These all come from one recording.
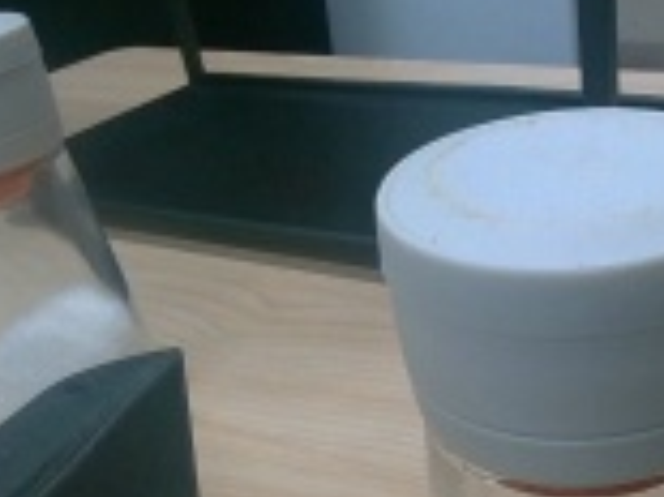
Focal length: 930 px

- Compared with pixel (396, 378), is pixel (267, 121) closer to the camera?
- No
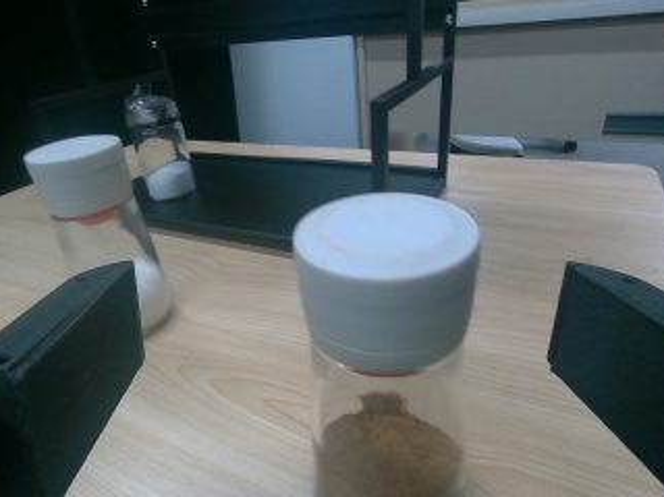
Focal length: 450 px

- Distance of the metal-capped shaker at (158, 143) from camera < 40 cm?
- No
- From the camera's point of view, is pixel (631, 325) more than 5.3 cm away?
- Yes
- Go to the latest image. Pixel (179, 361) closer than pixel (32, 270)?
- Yes
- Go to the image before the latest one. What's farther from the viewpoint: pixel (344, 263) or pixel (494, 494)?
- Pixel (344, 263)
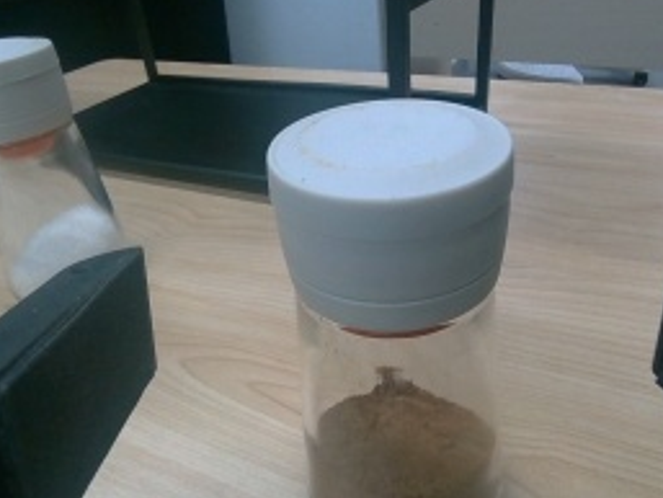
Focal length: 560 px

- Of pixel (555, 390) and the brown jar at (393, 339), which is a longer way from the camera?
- Pixel (555, 390)
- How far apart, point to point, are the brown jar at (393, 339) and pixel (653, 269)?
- About 25.6 cm
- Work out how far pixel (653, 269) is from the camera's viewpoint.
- About 33.2 cm
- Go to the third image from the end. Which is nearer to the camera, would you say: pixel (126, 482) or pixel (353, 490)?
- Pixel (126, 482)
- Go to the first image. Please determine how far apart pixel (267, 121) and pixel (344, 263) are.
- About 21.9 cm
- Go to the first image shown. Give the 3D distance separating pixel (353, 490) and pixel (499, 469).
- About 18.7 cm
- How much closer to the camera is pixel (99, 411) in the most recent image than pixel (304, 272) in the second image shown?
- 7.3 cm
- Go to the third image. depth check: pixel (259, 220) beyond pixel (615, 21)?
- No
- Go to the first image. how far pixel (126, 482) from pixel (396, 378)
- About 30.7 cm
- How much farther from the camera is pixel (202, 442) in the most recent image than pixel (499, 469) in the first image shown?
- 11.7 cm
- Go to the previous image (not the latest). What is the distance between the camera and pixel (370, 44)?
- About 178.2 cm
